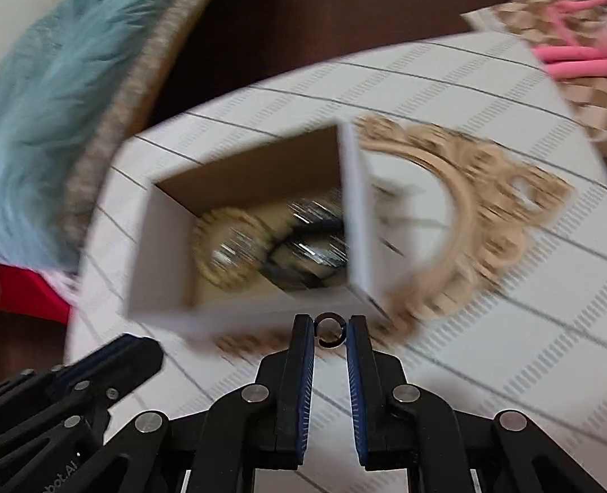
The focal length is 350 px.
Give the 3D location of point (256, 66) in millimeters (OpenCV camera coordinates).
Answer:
(-193, -692, 1214)

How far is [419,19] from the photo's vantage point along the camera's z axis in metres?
1.000

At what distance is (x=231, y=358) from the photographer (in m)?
0.255

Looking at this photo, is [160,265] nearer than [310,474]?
No

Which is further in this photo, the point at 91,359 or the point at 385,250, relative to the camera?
the point at 385,250

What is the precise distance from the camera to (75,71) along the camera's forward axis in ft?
1.660

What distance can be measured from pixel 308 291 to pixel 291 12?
155.3 cm

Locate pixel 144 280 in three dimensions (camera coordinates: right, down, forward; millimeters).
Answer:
(-125, 27, 253)

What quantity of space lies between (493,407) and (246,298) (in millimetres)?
194

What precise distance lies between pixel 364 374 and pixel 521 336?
153 mm

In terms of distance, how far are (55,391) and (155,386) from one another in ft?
0.554

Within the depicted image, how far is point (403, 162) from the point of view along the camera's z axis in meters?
0.264

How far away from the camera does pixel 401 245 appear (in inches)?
9.39

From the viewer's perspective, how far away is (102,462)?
5.3 cm

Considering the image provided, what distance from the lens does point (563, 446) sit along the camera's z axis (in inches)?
5.51

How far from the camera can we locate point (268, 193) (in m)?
0.287

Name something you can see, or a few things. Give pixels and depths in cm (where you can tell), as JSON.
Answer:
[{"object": "pink toy", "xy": [602, 22]}, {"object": "carved tray", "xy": [473, 191], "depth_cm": 23.1}]

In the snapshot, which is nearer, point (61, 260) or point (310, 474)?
point (310, 474)
